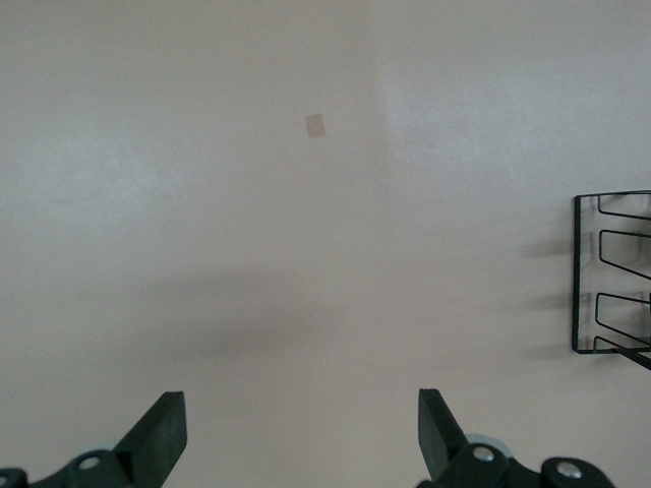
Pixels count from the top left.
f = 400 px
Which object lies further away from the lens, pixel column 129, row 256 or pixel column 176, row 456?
pixel column 129, row 256
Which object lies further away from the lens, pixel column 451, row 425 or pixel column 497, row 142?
pixel column 497, row 142
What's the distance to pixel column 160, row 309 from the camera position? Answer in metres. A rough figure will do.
approx. 0.59 m
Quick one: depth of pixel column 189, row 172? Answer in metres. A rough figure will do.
approx. 0.56 m
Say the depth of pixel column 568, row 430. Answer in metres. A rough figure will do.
approx. 0.58 m
